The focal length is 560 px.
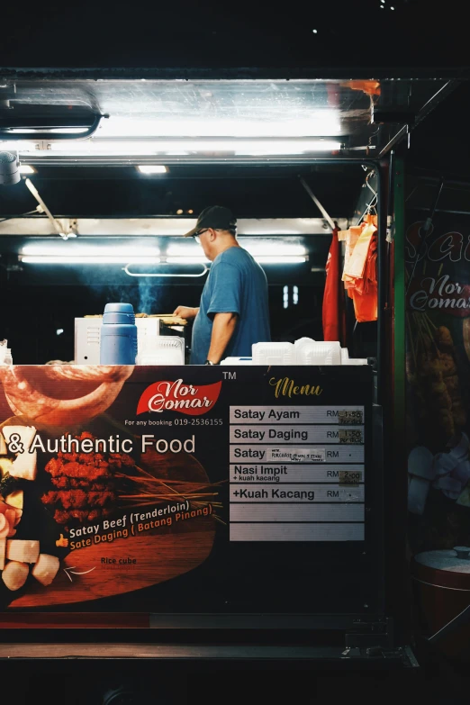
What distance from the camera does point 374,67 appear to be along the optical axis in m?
2.14

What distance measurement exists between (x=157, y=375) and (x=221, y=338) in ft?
3.47

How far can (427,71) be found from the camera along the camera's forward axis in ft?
7.02

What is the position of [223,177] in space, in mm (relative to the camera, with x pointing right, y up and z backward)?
(-109, 1691, -5434)

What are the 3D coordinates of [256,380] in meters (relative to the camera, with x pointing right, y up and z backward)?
(0.09, -0.12, -2.40)

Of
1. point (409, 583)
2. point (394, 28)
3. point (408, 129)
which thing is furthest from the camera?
point (409, 583)

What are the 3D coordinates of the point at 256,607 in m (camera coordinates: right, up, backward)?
(0.09, -1.08, -2.39)

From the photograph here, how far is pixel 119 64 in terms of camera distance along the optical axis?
2137mm

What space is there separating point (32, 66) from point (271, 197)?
381 centimetres

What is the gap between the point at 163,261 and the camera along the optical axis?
219 inches

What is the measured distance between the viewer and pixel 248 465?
2.39m

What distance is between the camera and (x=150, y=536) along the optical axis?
2.38 m

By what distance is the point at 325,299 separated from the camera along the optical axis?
4.68 meters

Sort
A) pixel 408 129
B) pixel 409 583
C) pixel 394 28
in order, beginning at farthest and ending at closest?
pixel 409 583 → pixel 408 129 → pixel 394 28

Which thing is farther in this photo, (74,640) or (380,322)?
(380,322)

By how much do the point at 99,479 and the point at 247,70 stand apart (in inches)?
68.5

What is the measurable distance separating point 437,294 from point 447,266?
0.63 ft

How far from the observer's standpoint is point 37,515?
236 centimetres

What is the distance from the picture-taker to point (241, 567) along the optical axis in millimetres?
2387

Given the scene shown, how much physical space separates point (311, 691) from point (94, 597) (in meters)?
1.02

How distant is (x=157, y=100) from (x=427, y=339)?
2154 mm

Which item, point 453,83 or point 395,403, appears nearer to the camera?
point 453,83
